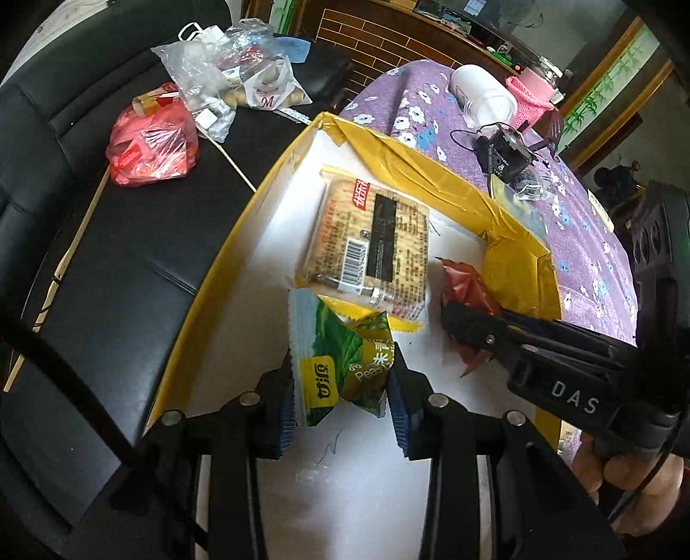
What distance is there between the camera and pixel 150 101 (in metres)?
0.39

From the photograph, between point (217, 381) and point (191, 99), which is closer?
point (217, 381)

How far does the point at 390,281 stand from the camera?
13.8cm

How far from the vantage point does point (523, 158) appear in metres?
0.23

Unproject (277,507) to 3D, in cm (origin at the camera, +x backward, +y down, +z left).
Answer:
(-9.4, 11.0, 3.2)

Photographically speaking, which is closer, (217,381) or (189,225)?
(217,381)

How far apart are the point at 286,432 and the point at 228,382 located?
5.1 cm

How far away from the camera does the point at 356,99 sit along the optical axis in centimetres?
28.7

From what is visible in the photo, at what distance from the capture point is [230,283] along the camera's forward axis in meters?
0.11

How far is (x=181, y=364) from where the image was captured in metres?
0.08

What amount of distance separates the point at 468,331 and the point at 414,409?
0.07 m

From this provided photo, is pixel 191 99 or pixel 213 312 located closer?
pixel 213 312

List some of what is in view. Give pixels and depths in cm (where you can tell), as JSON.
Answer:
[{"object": "black sofa", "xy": [108, 258]}, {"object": "cracker pack", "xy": [370, 241], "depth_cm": 14.3}, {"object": "yellow-rimmed box", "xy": [431, 172], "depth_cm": 16.8}, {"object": "green pea snack packet", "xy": [340, 362], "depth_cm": 9.9}, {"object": "white jar", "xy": [482, 94], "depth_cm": 27.6}, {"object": "red bag", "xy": [151, 146], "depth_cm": 40.7}]

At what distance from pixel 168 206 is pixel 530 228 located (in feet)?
2.12

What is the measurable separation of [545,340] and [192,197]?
24.48 inches

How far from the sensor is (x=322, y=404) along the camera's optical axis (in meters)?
0.10

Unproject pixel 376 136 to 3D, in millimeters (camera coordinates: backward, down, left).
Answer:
(-152, -96, -22)

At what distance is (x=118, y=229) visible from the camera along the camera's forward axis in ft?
1.37
